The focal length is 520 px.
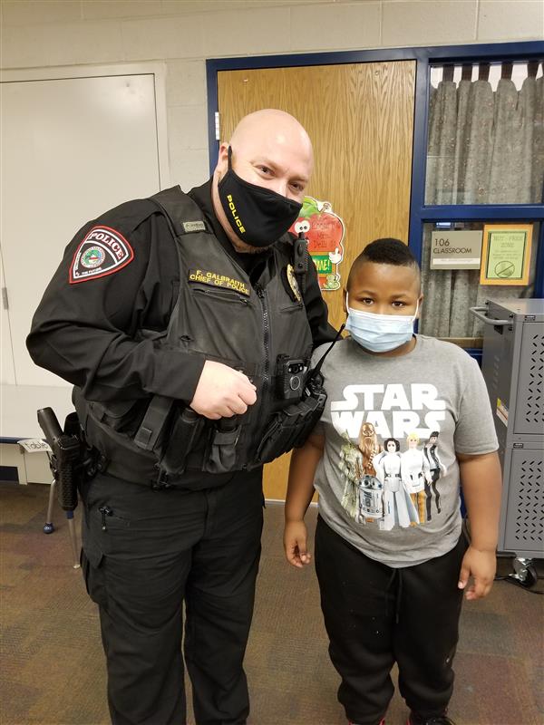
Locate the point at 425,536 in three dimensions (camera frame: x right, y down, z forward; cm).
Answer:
(37, 42, 126)

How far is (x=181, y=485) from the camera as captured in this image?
1184mm

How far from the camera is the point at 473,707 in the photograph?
1684 mm

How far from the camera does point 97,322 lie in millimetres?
1023

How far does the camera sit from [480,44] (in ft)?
7.84

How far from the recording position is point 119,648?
126 cm

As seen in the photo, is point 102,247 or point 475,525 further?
point 475,525

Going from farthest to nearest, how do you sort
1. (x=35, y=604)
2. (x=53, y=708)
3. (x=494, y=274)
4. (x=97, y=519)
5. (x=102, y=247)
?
1. (x=494, y=274)
2. (x=35, y=604)
3. (x=53, y=708)
4. (x=97, y=519)
5. (x=102, y=247)

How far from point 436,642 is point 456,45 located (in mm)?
2468

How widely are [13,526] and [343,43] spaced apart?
9.79 feet

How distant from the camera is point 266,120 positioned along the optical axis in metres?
1.12

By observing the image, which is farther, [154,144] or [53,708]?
[154,144]

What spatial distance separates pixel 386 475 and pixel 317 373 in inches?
11.4

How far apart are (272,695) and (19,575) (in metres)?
1.33

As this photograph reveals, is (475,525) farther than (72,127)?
No

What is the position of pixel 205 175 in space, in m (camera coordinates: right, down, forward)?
(-0.35, -0.98, 2.71)

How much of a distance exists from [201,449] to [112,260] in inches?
17.1

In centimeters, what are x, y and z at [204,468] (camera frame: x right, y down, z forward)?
(-15, 23, 113)

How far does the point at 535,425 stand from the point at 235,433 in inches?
63.4

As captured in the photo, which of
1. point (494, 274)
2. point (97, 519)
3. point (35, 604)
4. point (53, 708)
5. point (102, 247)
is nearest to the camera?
point (102, 247)

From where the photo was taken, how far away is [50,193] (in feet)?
9.51

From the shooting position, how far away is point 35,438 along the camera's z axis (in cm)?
259

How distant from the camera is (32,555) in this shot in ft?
8.32
